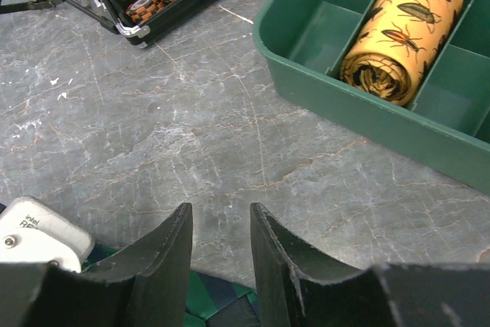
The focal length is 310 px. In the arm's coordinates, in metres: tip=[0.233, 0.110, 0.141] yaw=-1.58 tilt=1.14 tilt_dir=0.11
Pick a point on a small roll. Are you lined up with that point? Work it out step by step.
Small roll: pixel (390, 57)
Where the gripper would land, going straight down: (258, 227)
Error right in the picture ≈ 0.100 m
Error up in the picture ≈ 0.104 m
Picture right, in the arm's axes = (cos(yaw), sin(yaw)) = (cos(-1.58), sin(-1.58)) = (-0.009, -1.000)
Picture up, in the arm's axes = (-sin(yaw), cos(yaw)) = (1.000, -0.009)
Move = error right · picture right + error up · picture up = 0.100 · (-0.009, -1.000) + 0.104 · (1.000, -0.009) = (0.103, -0.101) m
New position = tip + move = (0.233, 0.110) + (0.103, -0.101) = (0.336, 0.009) m
Distance to move = √(0.103² + (-0.101)²) = 0.144 m
Lined up (within 0.02 m)? 0.144 ≥ 0.02, so no
